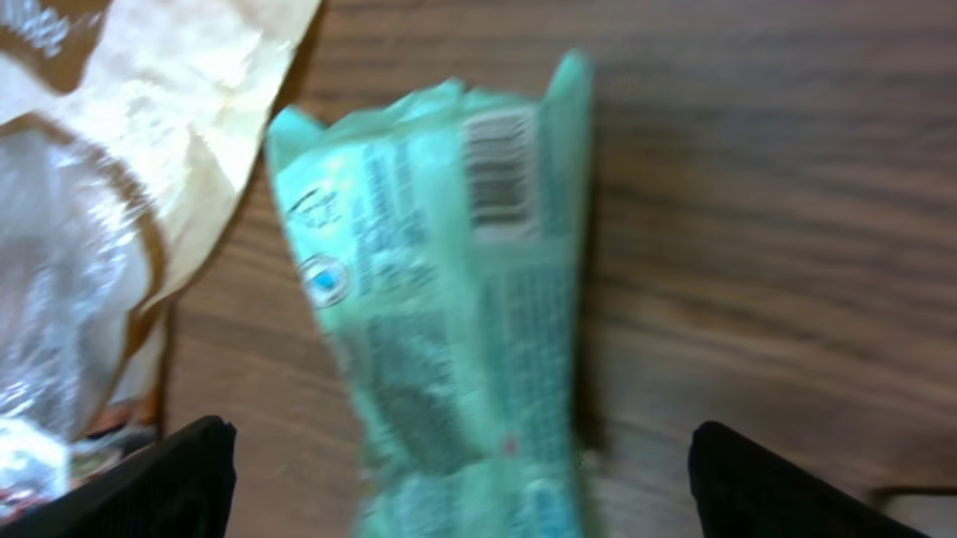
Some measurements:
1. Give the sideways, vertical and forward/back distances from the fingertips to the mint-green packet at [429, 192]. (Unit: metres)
0.010 m to the left, 0.042 m up and 0.031 m forward.
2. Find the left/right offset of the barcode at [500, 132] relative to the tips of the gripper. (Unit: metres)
0.005 m to the right.
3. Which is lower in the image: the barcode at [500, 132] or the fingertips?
The fingertips.
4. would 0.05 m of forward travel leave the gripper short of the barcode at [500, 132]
No.
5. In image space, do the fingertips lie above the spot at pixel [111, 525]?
Yes.
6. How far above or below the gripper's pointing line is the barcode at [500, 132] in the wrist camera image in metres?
0.055 m up.
